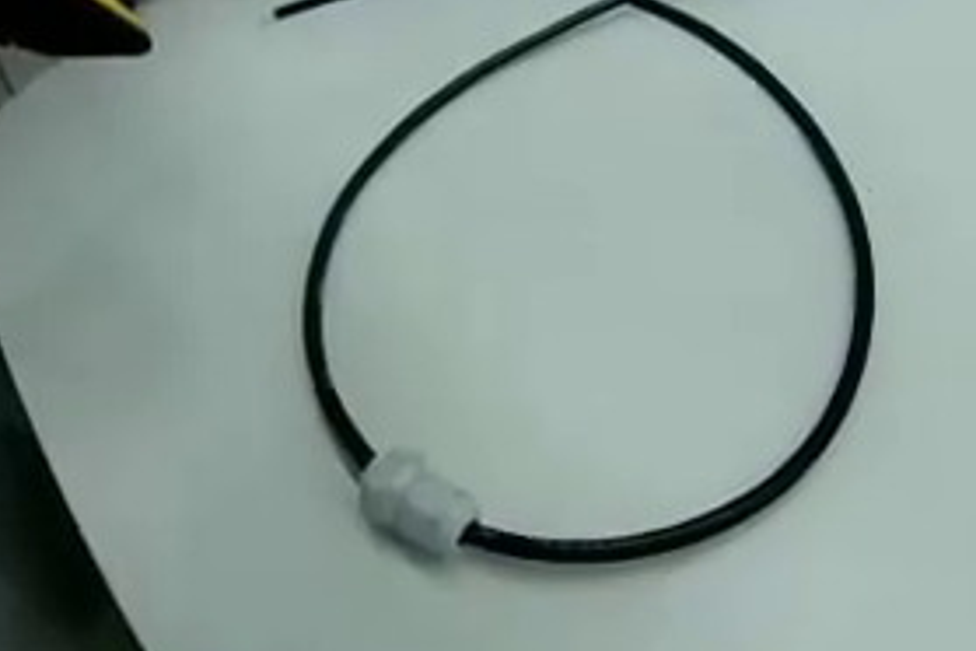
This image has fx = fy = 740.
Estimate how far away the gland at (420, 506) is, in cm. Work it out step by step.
Actual size ≈ 3.1 cm
Edge pixels: (366, 472), (464, 533)
Size in the image = √((464 - 366)² + (533 - 472)²) = 115 px
Depth = focal length · actual size / size in the image = 740 · 3.1 / 115 = 19.9 cm
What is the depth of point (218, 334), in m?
0.263
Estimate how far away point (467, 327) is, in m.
0.240
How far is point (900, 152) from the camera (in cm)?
24.7
